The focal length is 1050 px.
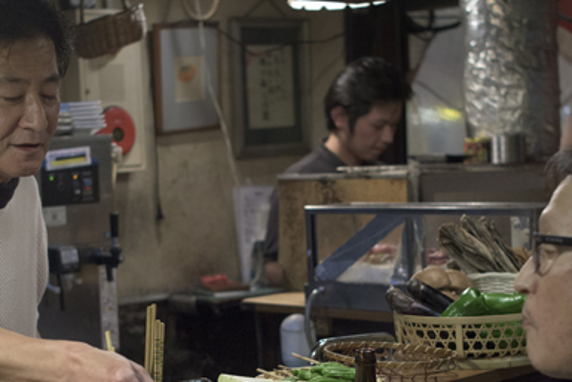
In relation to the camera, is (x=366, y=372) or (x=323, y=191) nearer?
(x=366, y=372)

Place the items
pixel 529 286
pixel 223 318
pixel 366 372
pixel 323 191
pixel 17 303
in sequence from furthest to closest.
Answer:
1. pixel 223 318
2. pixel 323 191
3. pixel 17 303
4. pixel 366 372
5. pixel 529 286

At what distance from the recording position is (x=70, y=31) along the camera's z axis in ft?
8.77

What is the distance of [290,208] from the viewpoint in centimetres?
510

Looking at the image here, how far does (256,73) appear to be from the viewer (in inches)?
287

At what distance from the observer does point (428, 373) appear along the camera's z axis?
98.3 inches

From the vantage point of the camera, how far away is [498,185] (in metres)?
4.71

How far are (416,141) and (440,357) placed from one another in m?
5.47

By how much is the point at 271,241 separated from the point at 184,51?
1.77 meters

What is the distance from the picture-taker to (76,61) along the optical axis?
608 cm

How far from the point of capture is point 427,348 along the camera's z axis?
2.62 m

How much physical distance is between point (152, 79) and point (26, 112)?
4258 millimetres

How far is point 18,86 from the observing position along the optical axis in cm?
239

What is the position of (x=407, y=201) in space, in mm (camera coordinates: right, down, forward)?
(530, 47, 4597)

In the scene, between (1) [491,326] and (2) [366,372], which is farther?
(1) [491,326]

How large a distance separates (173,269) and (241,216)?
62 centimetres

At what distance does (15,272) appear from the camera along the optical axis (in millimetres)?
2585

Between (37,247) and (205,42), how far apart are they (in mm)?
4299

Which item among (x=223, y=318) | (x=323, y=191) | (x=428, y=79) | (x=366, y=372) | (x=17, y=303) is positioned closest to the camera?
(x=366, y=372)

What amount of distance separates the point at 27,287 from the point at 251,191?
450 cm

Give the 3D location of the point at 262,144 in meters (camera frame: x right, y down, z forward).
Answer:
(-0.17, -0.32, 7.34)

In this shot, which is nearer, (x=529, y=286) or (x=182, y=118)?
(x=529, y=286)

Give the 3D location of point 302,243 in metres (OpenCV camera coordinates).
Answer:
(0.08, 0.26, 5.28)
